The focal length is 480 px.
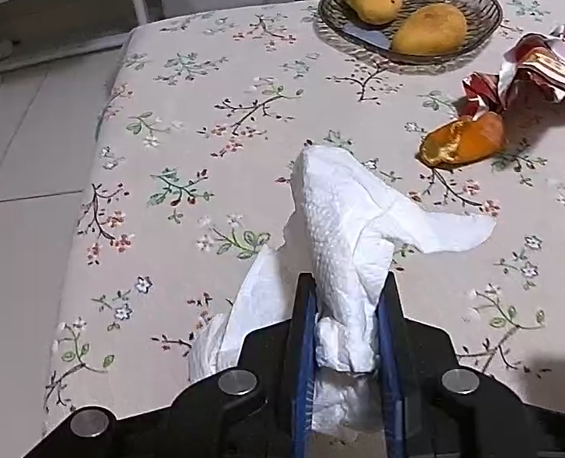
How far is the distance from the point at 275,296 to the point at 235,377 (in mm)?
38

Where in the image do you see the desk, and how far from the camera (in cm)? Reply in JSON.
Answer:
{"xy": [217, 127], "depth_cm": 30.6}

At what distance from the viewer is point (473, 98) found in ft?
0.918

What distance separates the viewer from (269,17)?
1.274 feet

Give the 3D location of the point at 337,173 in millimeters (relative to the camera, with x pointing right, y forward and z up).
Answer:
(15, 134, 16)

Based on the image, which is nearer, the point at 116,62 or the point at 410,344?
the point at 410,344

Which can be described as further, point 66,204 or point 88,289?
point 66,204

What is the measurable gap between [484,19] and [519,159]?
147 millimetres

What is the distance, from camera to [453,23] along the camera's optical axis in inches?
12.38

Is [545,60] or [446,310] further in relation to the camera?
[545,60]

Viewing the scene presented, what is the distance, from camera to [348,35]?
1.102 feet

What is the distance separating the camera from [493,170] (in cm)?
26.0

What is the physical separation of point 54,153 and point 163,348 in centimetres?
93.8

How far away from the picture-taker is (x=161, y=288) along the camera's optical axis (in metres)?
0.233

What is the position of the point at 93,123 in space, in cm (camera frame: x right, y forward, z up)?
(-44.7, 105.2, 23.5)

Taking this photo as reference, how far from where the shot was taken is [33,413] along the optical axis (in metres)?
0.627

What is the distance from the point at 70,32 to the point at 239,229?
55.26 inches

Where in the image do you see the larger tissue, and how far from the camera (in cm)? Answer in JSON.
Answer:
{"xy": [350, 239], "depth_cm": 10.9}

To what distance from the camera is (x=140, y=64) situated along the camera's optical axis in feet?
1.174
